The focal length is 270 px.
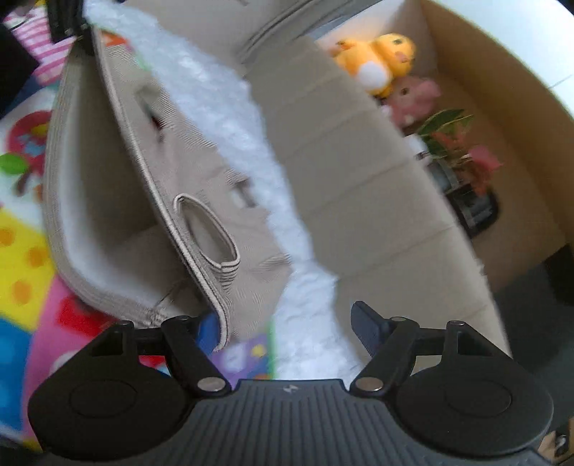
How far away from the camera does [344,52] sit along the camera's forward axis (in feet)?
2.89

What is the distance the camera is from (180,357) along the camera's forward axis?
0.217 ft

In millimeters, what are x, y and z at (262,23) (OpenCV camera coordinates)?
(-194, -1402, 1294)

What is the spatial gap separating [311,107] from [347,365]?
705mm

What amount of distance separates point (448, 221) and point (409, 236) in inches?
3.94

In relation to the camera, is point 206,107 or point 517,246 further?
point 517,246

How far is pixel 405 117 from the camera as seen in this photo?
103.8cm

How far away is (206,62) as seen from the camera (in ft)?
2.35

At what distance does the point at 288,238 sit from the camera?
59.4 cm

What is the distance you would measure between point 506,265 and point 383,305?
0.65 metres

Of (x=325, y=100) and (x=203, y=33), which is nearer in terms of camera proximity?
(x=325, y=100)

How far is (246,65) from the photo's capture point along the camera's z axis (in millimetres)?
1462

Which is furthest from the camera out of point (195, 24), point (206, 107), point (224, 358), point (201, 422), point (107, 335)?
point (195, 24)

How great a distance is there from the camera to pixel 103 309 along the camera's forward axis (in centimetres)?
20.3

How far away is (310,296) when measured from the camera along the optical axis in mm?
530

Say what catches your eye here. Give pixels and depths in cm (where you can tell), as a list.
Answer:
- sleeve cuff (208, 229)
- sweater (118, 200)
- potted plant (456, 143): 65.4 cm

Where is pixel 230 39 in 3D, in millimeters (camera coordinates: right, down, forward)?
(-401, -1307, 1340)

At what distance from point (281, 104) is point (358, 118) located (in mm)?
288
